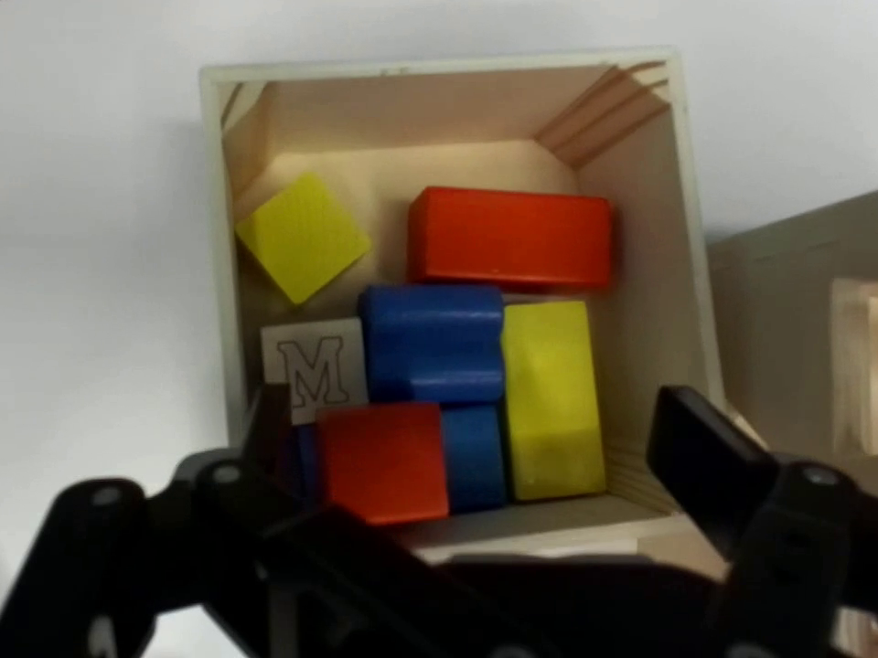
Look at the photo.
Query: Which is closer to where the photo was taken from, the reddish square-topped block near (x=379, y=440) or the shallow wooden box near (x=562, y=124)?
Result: reddish square-topped block
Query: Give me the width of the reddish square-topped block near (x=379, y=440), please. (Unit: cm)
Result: 3.4
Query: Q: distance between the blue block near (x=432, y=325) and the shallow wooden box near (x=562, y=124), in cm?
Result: 8.5
